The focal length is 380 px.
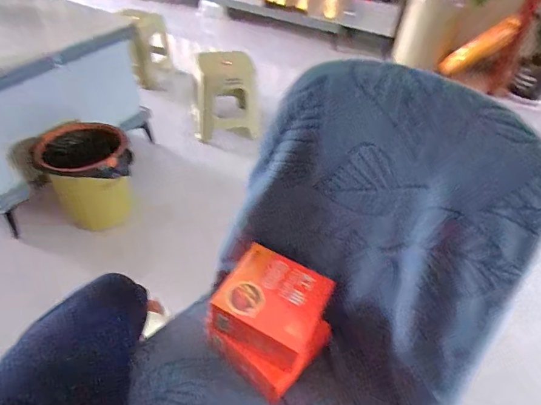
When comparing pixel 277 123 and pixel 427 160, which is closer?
pixel 427 160

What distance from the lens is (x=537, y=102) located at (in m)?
2.294

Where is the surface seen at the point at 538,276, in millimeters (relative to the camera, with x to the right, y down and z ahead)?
(1512, 416, 2151)

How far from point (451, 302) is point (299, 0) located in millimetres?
2568

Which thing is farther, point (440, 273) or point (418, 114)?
point (440, 273)

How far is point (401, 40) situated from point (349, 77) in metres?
2.297

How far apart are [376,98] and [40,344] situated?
54.9cm

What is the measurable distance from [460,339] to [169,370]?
39.9 centimetres

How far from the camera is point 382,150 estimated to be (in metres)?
0.449

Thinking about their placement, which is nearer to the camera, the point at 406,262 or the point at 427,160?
the point at 427,160

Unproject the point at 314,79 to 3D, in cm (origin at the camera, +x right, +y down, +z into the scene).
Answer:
(5.3, -14.8, 45.6)

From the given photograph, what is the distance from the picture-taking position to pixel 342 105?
1.505 feet

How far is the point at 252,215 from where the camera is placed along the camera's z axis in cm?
59.6

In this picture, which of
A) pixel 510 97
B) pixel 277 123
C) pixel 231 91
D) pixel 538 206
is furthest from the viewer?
pixel 510 97

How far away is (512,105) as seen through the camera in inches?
92.62

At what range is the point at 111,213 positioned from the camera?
1.358 m

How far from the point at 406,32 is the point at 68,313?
2.484m

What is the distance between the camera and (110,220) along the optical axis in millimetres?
1371

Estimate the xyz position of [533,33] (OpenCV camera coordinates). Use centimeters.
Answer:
(146.1, -93.8, 211.7)

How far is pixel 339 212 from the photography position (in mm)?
518

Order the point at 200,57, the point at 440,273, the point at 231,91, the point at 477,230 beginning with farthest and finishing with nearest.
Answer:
1. the point at 231,91
2. the point at 200,57
3. the point at 440,273
4. the point at 477,230

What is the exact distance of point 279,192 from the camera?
0.552 m

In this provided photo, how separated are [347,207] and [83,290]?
40.9cm
